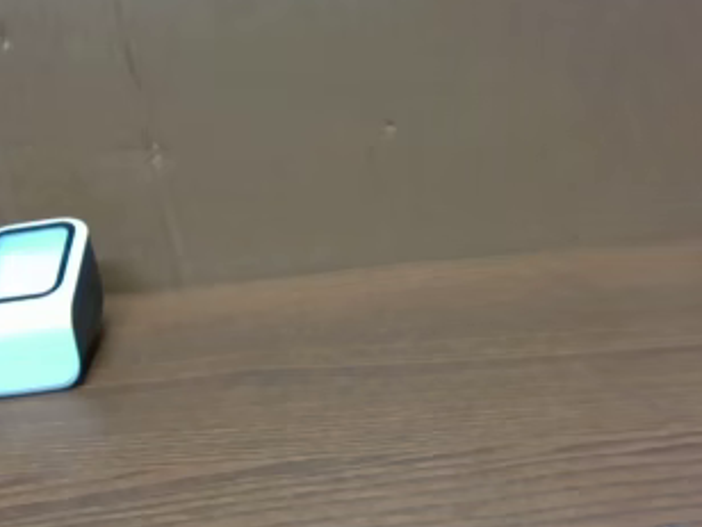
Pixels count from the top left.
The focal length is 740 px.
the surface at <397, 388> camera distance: 0.463 meters
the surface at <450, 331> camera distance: 0.524 meters
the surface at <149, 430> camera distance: 0.450 meters
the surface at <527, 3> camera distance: 0.558 meters
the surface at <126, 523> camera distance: 0.372 meters
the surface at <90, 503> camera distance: 0.390 meters
